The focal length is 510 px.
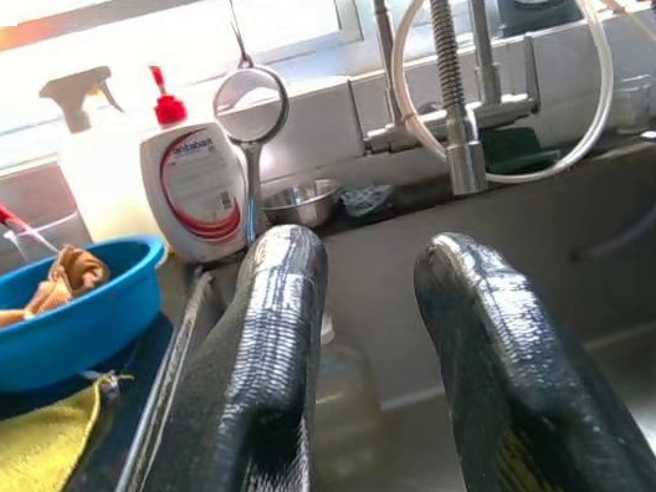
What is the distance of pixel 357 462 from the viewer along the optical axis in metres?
0.510

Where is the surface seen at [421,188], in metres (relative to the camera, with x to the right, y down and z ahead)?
(0.098, -0.061, 0.518)

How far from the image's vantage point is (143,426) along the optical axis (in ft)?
0.881

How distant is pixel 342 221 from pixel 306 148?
0.091m

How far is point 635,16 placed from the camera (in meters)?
0.455

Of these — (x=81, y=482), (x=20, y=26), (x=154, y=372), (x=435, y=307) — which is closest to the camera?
(x=435, y=307)

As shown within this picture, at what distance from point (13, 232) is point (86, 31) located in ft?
0.714

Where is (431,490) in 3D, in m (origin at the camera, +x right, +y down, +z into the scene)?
(0.098, 0.229, 0.473)

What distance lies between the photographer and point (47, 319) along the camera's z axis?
11.99 inches

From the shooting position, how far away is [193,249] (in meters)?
0.488

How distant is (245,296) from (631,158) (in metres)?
0.561

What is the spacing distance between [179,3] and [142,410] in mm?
401

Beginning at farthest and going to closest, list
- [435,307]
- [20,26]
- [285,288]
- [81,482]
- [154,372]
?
1. [20,26]
2. [154,372]
3. [81,482]
4. [435,307]
5. [285,288]

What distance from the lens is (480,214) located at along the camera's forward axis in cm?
51.4

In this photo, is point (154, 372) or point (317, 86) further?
point (317, 86)

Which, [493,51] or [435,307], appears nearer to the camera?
[435,307]

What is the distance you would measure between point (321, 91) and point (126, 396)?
13.74 inches

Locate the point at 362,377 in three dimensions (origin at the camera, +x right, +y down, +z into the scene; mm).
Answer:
(34, 129, 497)

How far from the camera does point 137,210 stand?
19.28 inches

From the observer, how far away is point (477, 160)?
319 millimetres

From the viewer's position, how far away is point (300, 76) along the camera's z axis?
0.588 meters

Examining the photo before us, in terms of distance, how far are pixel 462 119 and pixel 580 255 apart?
12.30 inches
